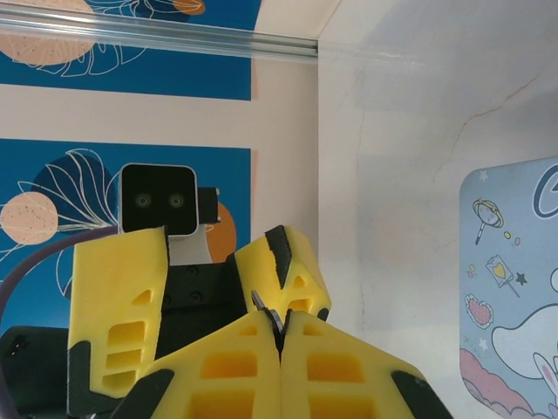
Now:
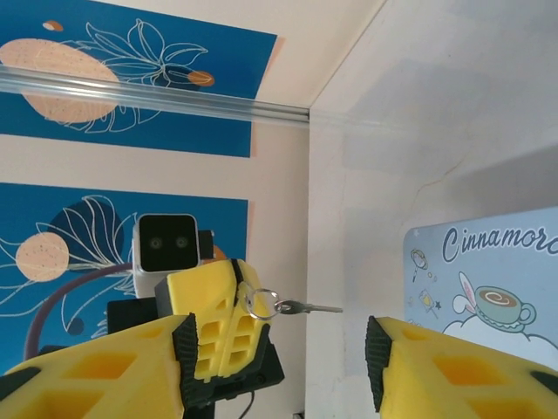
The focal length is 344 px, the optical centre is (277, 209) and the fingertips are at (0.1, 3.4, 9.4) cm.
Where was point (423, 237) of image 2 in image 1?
[496, 182]
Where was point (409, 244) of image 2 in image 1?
[470, 192]
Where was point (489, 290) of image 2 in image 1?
out of view
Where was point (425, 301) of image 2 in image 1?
[496, 272]
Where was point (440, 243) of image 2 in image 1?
[530, 189]
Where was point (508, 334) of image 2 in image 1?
out of view
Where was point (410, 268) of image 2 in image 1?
[471, 225]
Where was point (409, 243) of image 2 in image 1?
[470, 190]
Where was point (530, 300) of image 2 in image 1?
out of view
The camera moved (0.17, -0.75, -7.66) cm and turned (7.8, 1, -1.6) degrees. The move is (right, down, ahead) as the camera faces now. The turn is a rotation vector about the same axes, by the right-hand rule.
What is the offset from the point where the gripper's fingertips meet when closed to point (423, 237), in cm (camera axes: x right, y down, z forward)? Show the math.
In image 1: (496, 182)
Lens distortion: small
Corrected for the turn = (496, 182) rotated by (-7.8, -1, 1.6) degrees = (488, 235)
Disparity in x = 488 - 423 = 65 px
Pixels from centre = 488 - 277 = 211 px
Depth = (focal length * move right - pixels from centre * move ahead) / disparity = (344 * 0.17 - 211 * (-7.66)) / 65 = (58.48 - (-1616.26)) / 65 = 1674.74 / 65 = 25.8 cm
Right of the camera = (x - centre x) * depth / focal length = (423 - 277) * 25.8 / 344 = 11.0 cm
Down from the camera = (y - centre y) * depth / focal length = (237 - 209) * 25.8 / 344 = 2.1 cm
Offset = (right, down, depth) - fingertips = (11.0, 2.1, 25.8) - (0.1, 3.4, 9.4) = (10.9, -1.3, 16.4) cm
If I closed now, would that point be between the fingertips? no
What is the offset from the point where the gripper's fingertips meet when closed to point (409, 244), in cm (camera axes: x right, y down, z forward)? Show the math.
In image 1: (470, 192)
Lens distortion: small
Corrected for the turn = (470, 192) rotated by (-7.8, -1, 1.6) degrees = (463, 244)
Disparity in x = 463 - 409 = 54 px
Pixels from centre = 463 - 277 = 186 px
Depth = (focal length * move right - pixels from centre * move ahead) / disparity = (344 * 0.17 - 186 * (-7.66)) / 54 = (58.48 - (-1424.76)) / 54 = 1483.24 / 54 = 27.5 cm
Right of the camera = (x - centre x) * depth / focal length = (409 - 277) * 27.5 / 344 = 10.6 cm
Down from the camera = (y - centre y) * depth / focal length = (244 - 209) * 27.5 / 344 = 2.8 cm
Offset = (right, down, depth) - fingertips = (10.6, 2.8, 27.5) - (0.1, 3.4, 9.4) = (10.5, -0.6, 18.1) cm
If I closed now, would that point be between the fingertips? no
